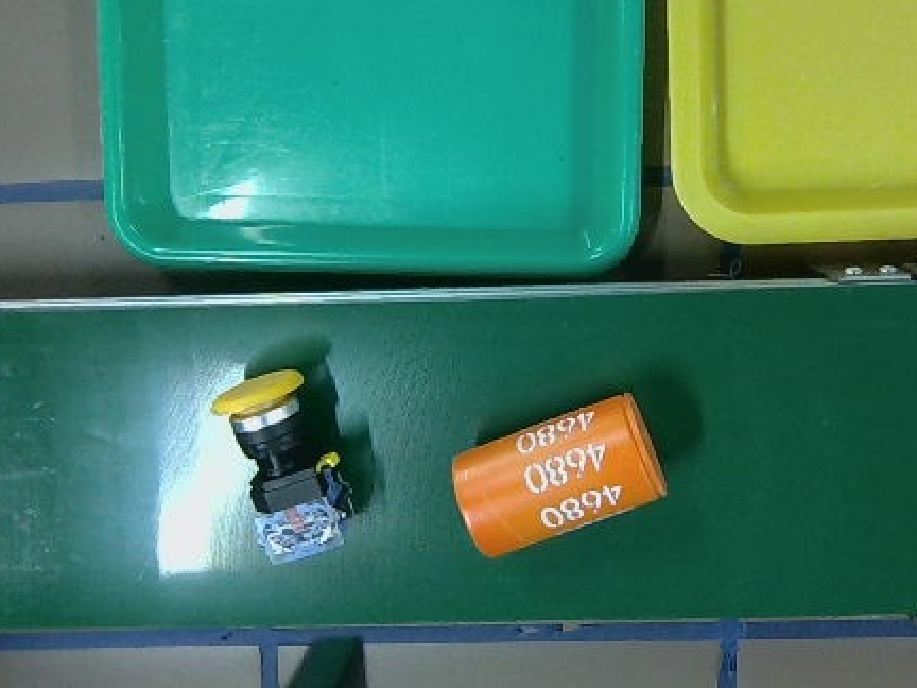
Operator check: the orange cylinder at <576, 468> left or right of TCP? Looks like left.
Estimate how much forward motion is left before the fingertips come level with the orange cylinder at <576, 468>. Give it in mm. I'd say 243 mm.
gripper has to go left to reach the yellow-capped button at <255, 393>? Answer yes or no. yes
